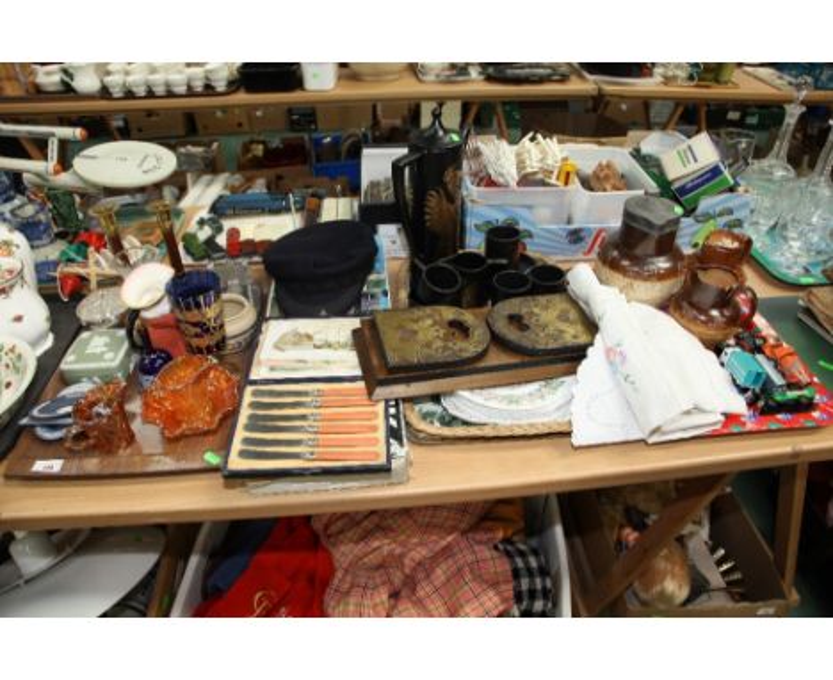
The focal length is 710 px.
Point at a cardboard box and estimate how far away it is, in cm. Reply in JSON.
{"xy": [721, 534], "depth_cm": 145.6}
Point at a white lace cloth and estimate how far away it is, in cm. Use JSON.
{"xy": [643, 374], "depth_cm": 96.6}
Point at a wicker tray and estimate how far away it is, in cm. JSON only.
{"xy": [474, 431], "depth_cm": 96.7}
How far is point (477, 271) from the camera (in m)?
1.102
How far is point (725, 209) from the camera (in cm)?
127.1
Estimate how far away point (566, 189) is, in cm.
124.3
